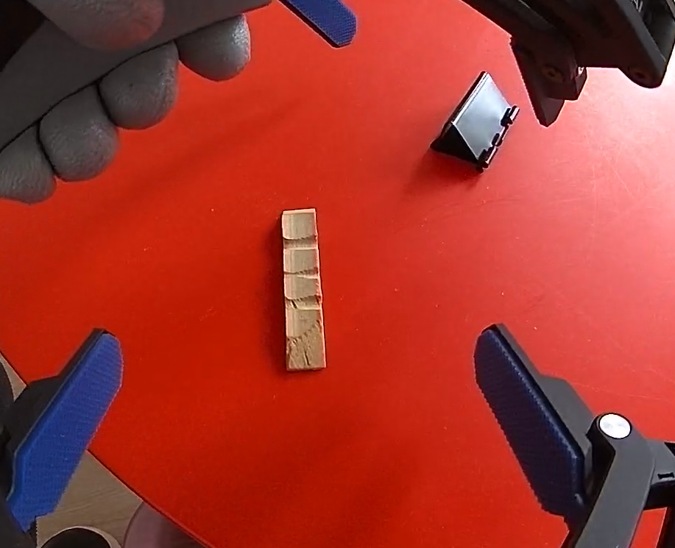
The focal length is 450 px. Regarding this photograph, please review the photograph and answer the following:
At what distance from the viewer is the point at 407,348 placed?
0.451ft

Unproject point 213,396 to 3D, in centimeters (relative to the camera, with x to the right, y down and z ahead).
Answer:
(-3.7, 3.8, 13.2)

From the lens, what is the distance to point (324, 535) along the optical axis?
4.42 inches

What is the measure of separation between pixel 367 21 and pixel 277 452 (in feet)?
0.701

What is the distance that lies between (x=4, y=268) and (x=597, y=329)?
9.00 inches

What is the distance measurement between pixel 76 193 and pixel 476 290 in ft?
0.540

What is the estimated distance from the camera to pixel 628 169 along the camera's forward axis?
167mm

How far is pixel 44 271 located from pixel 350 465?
134mm

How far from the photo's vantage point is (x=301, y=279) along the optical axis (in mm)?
146

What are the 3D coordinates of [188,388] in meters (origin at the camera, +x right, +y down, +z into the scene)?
(-0.045, 0.037, 0.133)

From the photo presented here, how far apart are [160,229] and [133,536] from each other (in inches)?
12.66

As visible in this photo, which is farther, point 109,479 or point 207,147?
point 109,479

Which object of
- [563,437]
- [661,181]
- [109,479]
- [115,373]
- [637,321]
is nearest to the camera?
[563,437]

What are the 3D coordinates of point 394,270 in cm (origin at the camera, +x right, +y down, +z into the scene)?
(1.9, -0.1, 15.0)

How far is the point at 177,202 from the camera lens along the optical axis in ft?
0.545

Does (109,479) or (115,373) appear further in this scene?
(109,479)

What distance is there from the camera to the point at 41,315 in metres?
0.144

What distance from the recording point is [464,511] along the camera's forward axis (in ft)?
0.372

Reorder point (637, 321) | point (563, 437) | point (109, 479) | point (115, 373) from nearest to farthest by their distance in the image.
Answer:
point (563, 437) < point (115, 373) < point (637, 321) < point (109, 479)

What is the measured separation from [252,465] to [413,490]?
4.6 centimetres

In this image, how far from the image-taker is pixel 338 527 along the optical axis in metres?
0.113

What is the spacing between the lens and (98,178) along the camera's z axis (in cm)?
17.4
